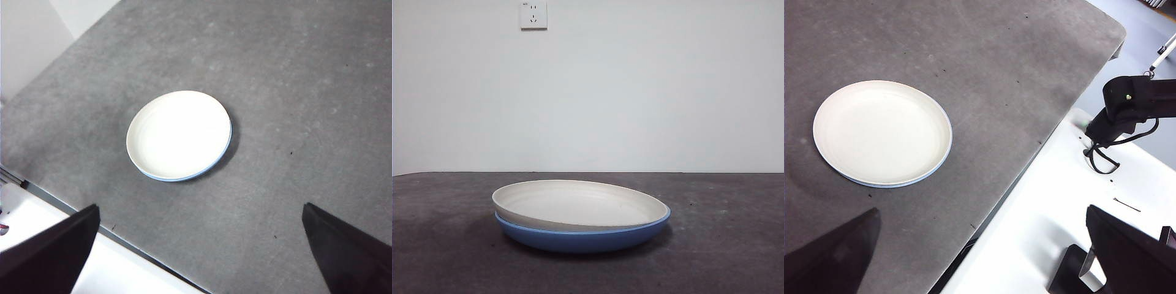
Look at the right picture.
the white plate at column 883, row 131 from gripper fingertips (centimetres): 38.8
